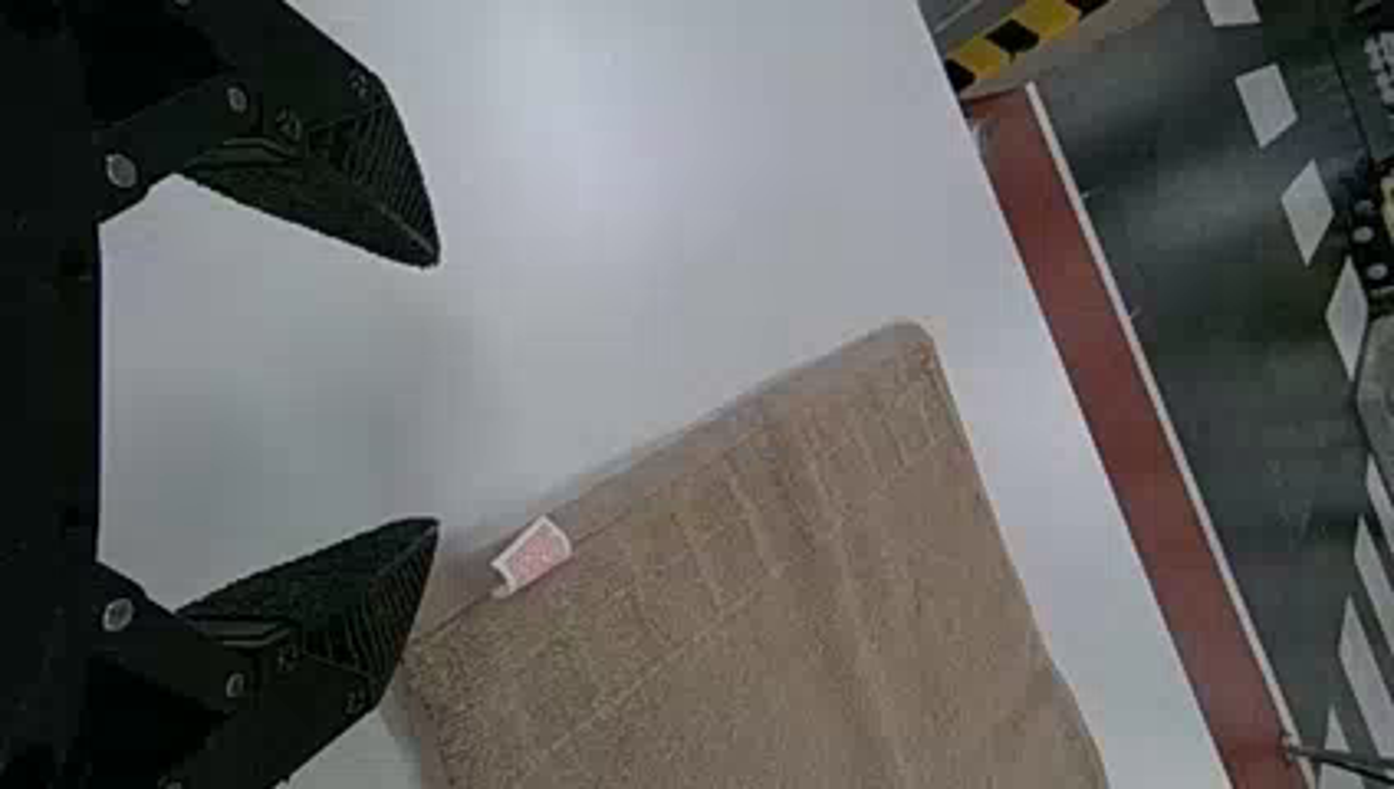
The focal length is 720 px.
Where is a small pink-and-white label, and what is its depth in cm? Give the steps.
Pixel: (534, 553)
Opposite edges: (499, 574), (562, 532)
Span in the image = √((562 - 499)² + (574 - 532)²) = 76 px
Real span ≈ 2.5 cm
Depth = focal length × real span / span in the image = 720 × 2.5 / 76 = 23.7 cm
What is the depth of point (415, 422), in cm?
24.6
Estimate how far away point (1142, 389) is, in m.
2.73
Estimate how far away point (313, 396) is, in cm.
22.9
